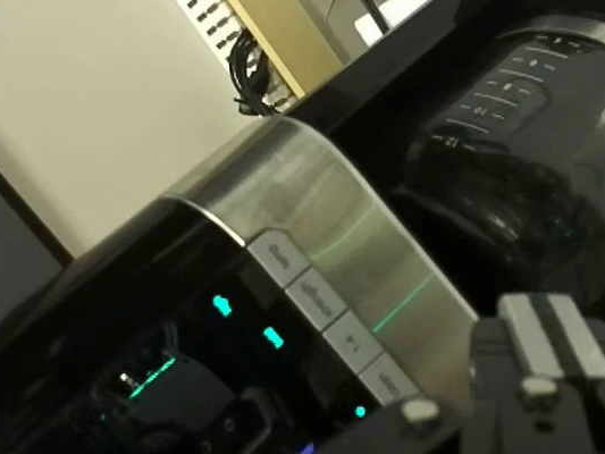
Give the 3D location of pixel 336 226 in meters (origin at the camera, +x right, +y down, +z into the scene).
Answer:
(0.010, 0.000, 0.249)

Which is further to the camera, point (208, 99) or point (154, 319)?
point (208, 99)

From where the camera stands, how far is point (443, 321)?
249mm

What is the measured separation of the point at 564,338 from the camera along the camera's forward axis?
0.15 metres

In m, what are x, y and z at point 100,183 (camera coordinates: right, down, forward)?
(-0.151, -0.032, 0.650)

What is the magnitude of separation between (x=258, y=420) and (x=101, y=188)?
452 mm

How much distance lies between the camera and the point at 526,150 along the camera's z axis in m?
0.33

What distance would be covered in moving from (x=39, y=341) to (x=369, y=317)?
0.09 m

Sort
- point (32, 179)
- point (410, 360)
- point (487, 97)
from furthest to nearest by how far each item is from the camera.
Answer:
1. point (32, 179)
2. point (487, 97)
3. point (410, 360)

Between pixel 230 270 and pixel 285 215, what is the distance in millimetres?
25

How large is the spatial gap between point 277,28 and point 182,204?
1.505 ft

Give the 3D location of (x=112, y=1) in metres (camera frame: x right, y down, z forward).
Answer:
(-0.144, -0.172, 0.668)

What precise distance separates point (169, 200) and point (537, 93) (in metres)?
0.17

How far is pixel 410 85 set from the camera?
1.165ft

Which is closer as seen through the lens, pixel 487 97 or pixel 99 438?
pixel 99 438

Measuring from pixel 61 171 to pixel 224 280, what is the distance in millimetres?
436

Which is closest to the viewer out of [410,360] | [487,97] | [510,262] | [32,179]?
[410,360]

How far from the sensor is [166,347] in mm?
226

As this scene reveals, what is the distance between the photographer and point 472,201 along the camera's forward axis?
0.32 m

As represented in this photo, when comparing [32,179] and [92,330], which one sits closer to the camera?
[92,330]

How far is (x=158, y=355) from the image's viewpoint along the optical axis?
0.737ft

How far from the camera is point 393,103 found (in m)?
0.35

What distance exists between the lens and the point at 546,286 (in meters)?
0.30
